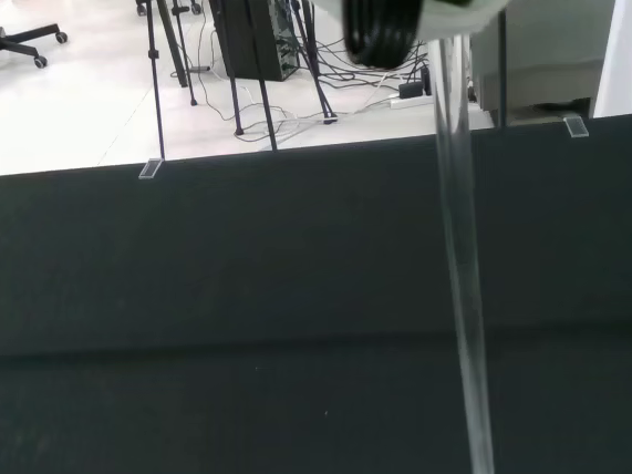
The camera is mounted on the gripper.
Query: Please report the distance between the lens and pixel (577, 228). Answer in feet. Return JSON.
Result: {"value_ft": 2.0}
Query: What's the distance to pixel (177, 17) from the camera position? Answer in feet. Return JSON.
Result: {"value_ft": 10.8}
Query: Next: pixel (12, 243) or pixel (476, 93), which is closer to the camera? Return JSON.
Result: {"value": "pixel (12, 243)"}
